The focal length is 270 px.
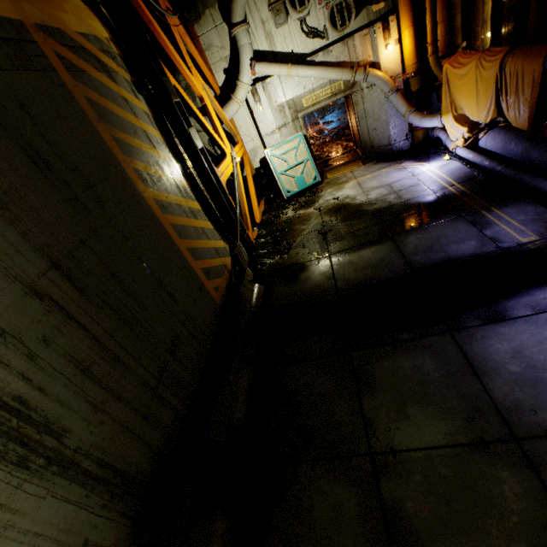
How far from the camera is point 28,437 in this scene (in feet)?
6.64

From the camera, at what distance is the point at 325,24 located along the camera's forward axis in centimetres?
880

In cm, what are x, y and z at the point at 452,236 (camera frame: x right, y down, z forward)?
(372, -77, 568)

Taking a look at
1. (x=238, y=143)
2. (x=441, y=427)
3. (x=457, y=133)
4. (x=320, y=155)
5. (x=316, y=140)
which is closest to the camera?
(x=441, y=427)

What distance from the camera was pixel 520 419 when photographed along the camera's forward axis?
299cm

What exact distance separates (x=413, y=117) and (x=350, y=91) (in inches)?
101

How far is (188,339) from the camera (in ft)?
13.5

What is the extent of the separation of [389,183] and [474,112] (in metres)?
2.64

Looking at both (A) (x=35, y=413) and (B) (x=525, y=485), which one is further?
(B) (x=525, y=485)

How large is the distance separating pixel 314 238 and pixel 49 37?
6257 mm

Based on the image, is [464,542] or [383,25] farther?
[383,25]

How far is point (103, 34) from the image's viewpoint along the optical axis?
4273 mm

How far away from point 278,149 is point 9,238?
953 cm

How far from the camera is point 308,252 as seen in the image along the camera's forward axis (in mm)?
7395

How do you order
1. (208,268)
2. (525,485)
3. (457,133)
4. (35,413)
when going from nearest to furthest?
1. (35,413)
2. (525,485)
3. (208,268)
4. (457,133)

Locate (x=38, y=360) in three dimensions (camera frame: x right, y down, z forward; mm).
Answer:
(-1909, 703, 2217)

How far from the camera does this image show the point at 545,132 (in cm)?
535

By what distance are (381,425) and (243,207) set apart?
712cm

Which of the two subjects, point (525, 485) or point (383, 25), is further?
point (383, 25)

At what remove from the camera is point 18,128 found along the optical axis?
8.53 ft

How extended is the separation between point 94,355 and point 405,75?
11338mm

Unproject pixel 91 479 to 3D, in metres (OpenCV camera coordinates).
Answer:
(-1.56, 1.76, 2.34)

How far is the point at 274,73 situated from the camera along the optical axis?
9.22m
